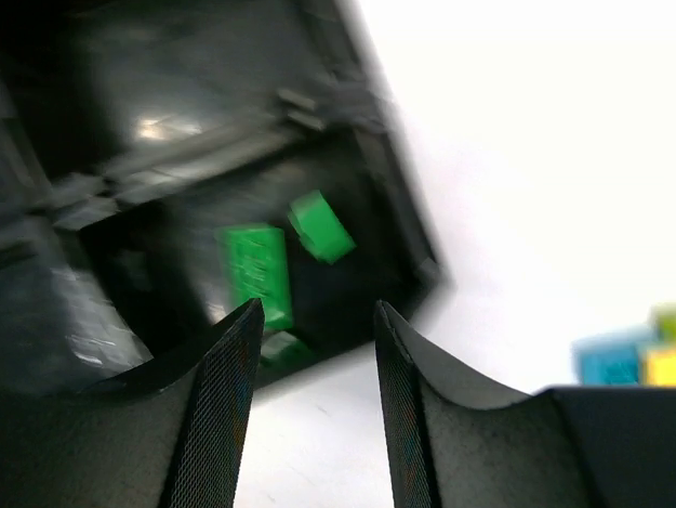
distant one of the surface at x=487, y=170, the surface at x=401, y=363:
the surface at x=487, y=170
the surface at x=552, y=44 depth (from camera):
27.4 cm
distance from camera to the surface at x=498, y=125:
27.8 cm
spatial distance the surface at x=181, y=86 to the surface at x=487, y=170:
20.2 cm
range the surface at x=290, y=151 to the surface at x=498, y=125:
13.7 cm
